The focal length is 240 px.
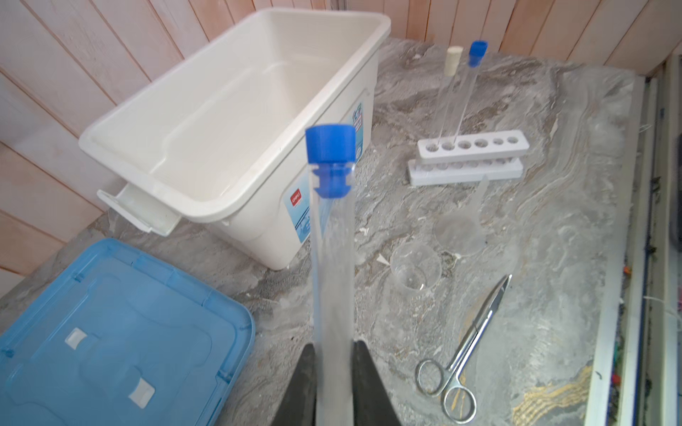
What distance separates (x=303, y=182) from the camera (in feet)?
0.88

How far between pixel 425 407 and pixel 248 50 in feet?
1.65

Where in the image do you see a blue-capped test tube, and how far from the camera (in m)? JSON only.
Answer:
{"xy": [332, 258], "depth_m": 0.081}

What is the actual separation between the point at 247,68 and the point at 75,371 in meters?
0.45

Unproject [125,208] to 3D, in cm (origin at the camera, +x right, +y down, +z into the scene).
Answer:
(-19.3, -1.0, 22.1)

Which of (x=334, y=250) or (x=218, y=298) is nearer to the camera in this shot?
(x=334, y=250)

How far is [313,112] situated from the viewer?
0.716 ft

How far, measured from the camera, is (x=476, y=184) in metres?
0.36

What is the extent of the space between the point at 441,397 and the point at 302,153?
26.5cm

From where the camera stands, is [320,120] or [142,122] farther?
[142,122]

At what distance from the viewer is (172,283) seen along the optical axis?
1.110 ft

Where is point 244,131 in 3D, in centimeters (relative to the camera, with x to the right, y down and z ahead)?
(-15.6, -14.4, 41.5)

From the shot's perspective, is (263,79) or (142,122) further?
(263,79)

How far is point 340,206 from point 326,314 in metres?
0.04

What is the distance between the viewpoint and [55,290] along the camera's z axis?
1.160 feet

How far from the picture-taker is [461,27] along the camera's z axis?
597 mm

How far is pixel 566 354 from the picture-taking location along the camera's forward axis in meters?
0.24

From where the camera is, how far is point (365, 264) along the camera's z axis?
317 mm
